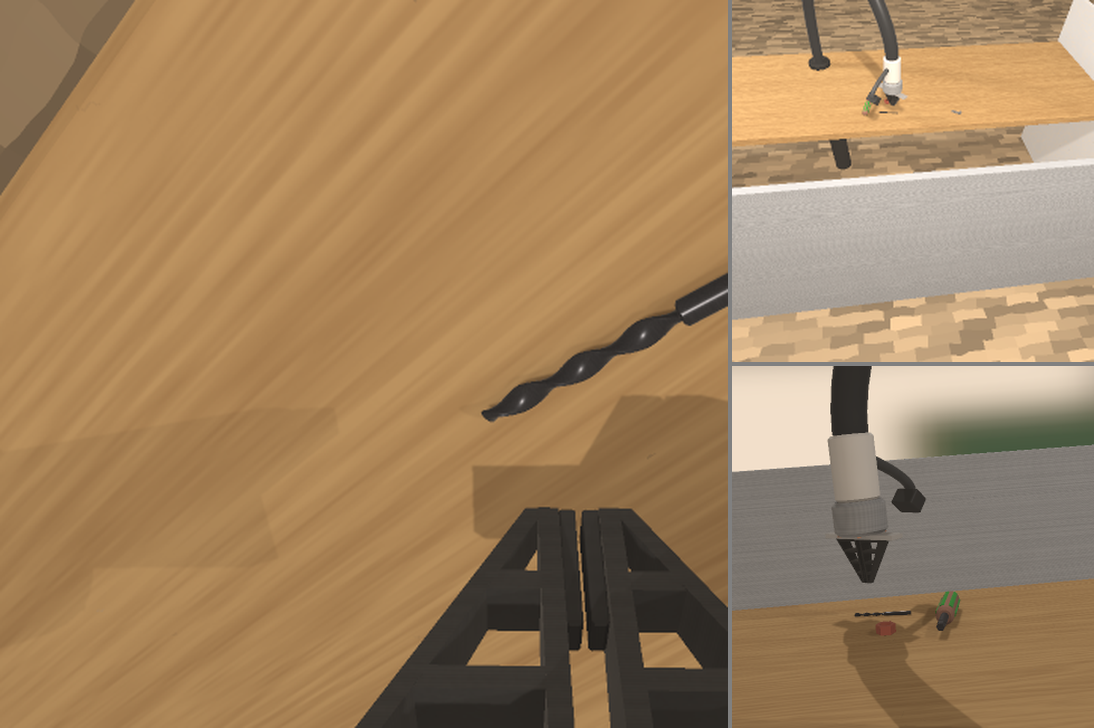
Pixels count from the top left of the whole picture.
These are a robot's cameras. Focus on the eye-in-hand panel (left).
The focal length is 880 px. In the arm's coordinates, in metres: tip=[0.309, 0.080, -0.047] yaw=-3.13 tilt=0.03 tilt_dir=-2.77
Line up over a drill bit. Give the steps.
Drill bit: pixel (698, 304)
Going straight down, the gripper lands at: (554, 337)
Offset right in the picture ≈ 0.022 m
Offset up in the picture ≈ 0.010 m
Picture right, in the arm's axes = (cos(yaw), sin(yaw)) = (cos(-3.13), sin(-3.13)) = (-1.000, -0.012)
Picture up, in the arm's axes = (-sin(yaw), cos(yaw)) = (0.012, -1.000)
Move = offset right × picture right + offset up × picture up = 0.022 × (-1.000, -0.012) + 0.010 × (0.012, -1.000) = (-0.022, -0.010) m
Target = tip + move = (0.309, 0.080) + (-0.022, -0.010) = (0.287, 0.070) m
Length of the move = √((-0.022)² + (-0.010)²) = 0.024 m
Lined up already (within 0.02 m)? 0.024 ≥ 0.02, so no
